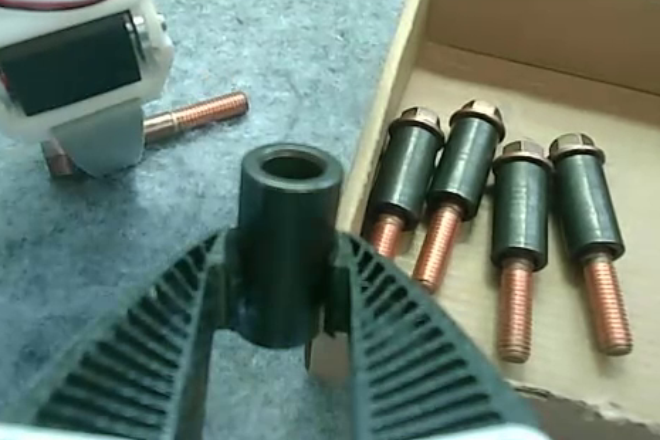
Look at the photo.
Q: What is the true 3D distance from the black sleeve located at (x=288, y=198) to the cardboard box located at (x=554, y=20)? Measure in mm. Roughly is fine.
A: roughly 178 millimeters
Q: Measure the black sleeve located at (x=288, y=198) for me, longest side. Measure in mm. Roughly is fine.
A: roughly 40 millimeters
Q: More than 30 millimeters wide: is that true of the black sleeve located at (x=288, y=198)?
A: no
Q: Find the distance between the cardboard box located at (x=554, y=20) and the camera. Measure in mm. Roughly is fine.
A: roughly 252 millimeters
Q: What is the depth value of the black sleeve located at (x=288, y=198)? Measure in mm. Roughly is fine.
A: roughly 115 millimeters
